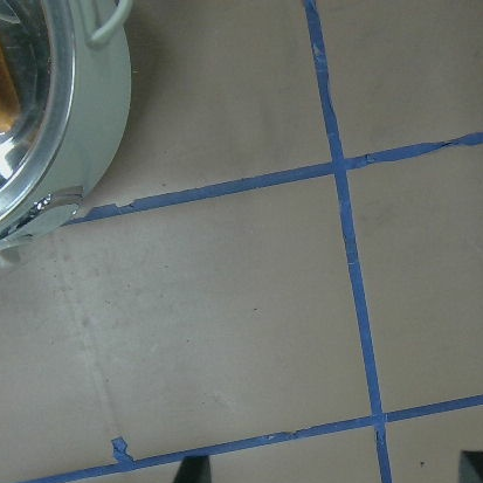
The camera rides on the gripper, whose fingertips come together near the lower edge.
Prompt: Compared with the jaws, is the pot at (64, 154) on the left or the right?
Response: left

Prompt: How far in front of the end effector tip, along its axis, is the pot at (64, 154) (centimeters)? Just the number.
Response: 18.1

